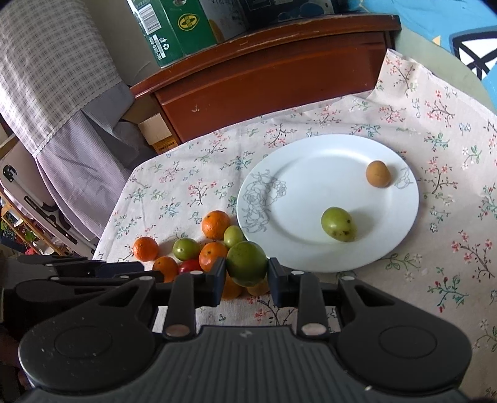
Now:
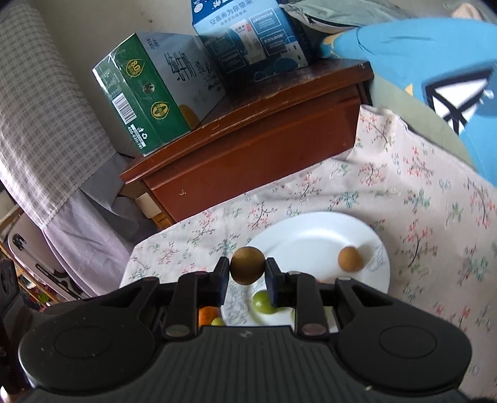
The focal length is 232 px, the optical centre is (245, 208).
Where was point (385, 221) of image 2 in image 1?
[406, 152]
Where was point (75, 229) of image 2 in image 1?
[70, 154]
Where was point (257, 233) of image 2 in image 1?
[274, 150]
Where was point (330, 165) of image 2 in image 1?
[350, 100]
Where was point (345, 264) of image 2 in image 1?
[374, 177]
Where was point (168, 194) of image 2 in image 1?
[180, 111]
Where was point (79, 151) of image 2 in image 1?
[85, 73]
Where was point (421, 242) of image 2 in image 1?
[442, 176]
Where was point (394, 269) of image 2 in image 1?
[420, 192]
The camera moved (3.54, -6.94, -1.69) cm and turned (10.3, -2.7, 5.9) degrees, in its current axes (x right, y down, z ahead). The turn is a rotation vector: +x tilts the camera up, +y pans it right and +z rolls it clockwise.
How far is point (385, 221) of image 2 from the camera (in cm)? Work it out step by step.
Same point in image 1: (406, 152)
Lens distortion: too large to triangulate
Depth by eye ≈ 26.5 cm
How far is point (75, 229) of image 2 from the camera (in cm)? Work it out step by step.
Same point in image 1: (70, 154)
Lens distortion: too large to triangulate
Depth by eye ≈ 53.4 cm
